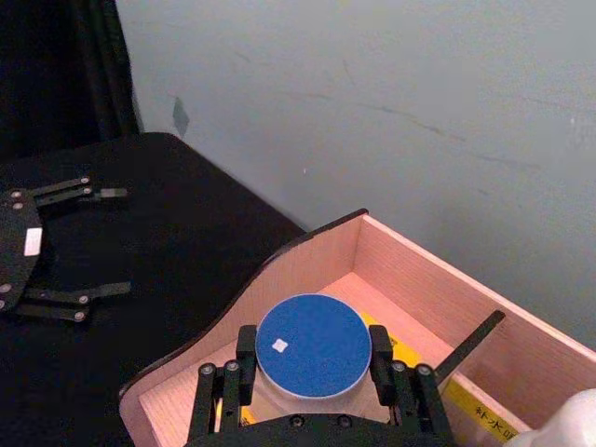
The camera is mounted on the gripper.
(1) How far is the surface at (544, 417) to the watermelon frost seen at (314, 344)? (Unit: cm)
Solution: 15.3cm.
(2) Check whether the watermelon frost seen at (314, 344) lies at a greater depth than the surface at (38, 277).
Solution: No.
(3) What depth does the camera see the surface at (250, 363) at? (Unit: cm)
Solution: 14.2cm.
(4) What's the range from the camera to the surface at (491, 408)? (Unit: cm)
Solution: 16.2cm.
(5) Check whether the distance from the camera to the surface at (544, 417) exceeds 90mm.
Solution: Yes.
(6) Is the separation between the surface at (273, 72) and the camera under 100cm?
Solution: Yes.
